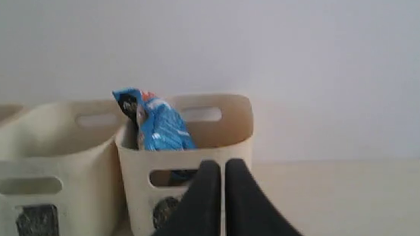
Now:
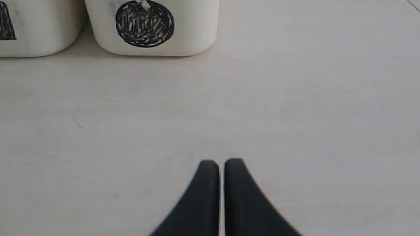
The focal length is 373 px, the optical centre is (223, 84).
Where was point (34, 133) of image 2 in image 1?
out of view
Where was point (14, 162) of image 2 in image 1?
out of view
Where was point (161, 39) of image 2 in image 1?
hidden
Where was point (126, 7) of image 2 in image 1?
[163, 203]
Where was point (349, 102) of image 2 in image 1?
out of view
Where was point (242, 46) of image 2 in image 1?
hidden
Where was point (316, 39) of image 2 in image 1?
[349, 224]
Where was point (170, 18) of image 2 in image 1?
hidden
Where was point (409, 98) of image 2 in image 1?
out of view
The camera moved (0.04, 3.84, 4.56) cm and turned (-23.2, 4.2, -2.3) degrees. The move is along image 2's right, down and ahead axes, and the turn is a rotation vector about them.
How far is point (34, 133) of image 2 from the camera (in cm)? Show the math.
Match in image 1: out of view, so can't triangulate
Depth: about 35.9 cm
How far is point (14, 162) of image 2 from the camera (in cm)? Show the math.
Match in image 1: out of view, so can't triangulate
Depth: about 33.0 cm
